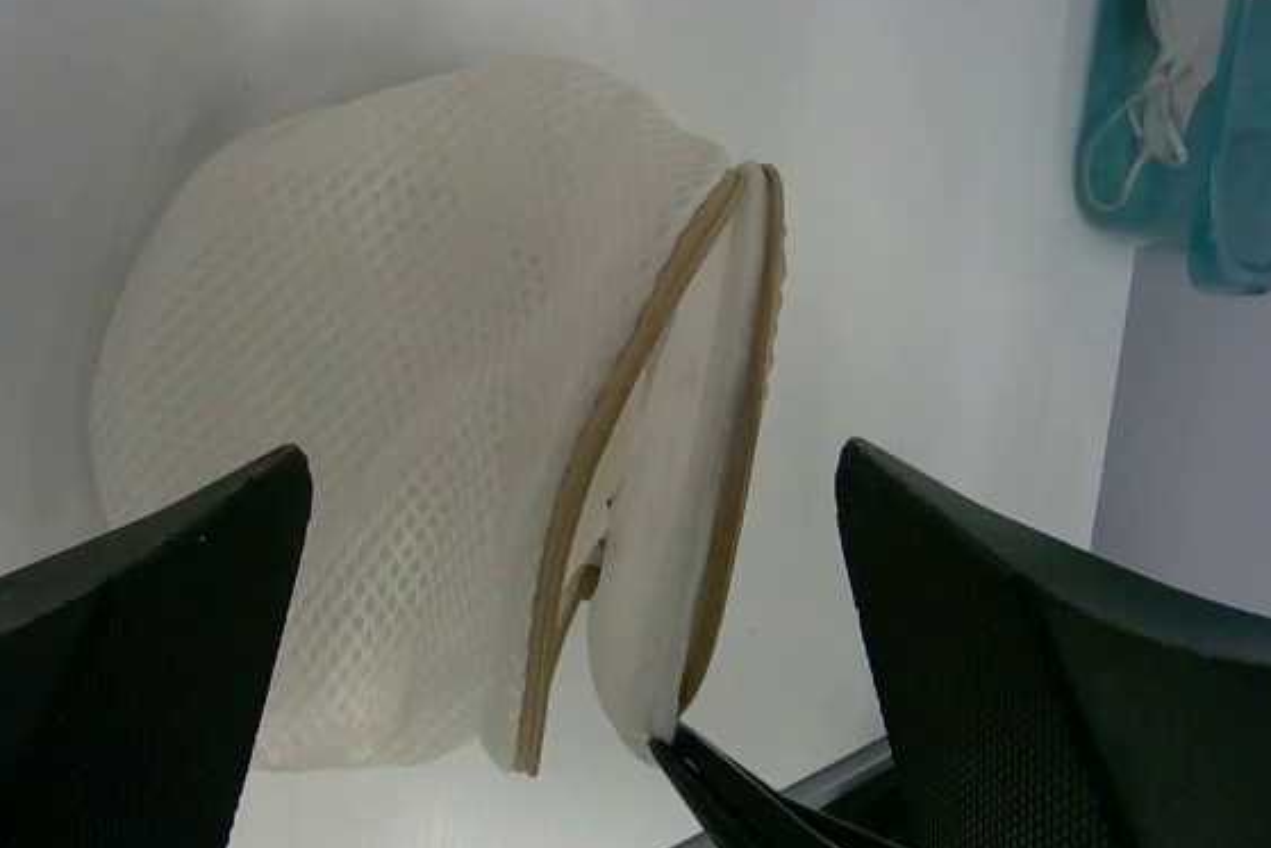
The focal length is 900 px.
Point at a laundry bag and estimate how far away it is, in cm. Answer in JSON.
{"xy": [380, 389], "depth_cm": 20.7}
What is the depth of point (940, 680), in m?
0.11
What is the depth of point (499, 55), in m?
0.28
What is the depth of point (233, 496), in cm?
11.8
